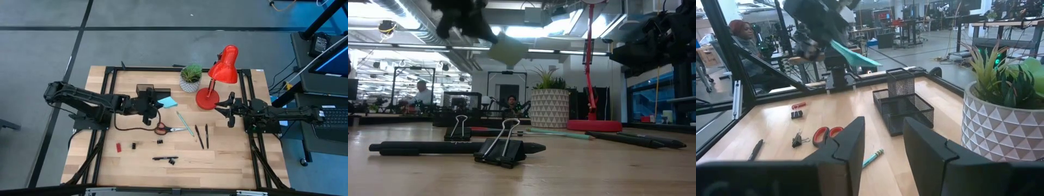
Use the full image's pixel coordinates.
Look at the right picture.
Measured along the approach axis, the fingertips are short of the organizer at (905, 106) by 35 centimeters.
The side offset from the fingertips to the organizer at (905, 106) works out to 9 centimeters to the right.
